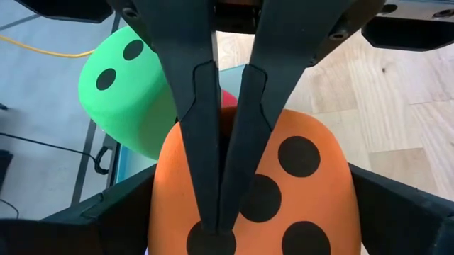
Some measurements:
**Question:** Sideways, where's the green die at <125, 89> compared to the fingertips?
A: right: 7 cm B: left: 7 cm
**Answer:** B

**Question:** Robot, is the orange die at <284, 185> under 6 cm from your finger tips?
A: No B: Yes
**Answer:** B

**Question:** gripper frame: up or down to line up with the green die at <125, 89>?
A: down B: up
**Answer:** B

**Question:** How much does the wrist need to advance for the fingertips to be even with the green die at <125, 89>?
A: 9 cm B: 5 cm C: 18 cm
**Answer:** B

